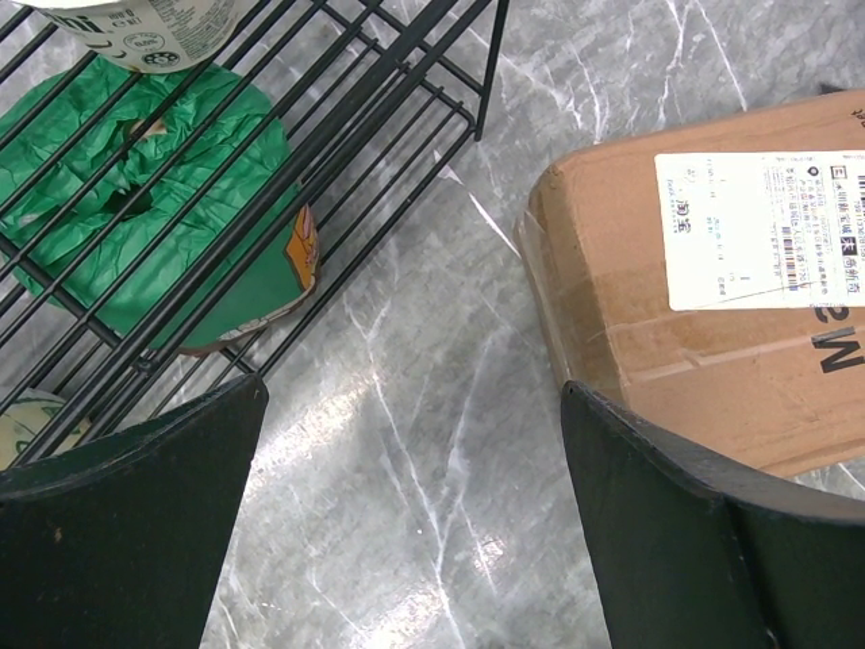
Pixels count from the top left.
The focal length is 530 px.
- lateral gap to the white printed label at pixel (764, 229) (cm; count left as positive): -15.9
- distance, fingertips to the Chobani cup at pixel (157, 37) (cm): 14.6
- the green packet at pixel (277, 280) horizontal offset from tool tip (cm; use signs: + is left): 7.1
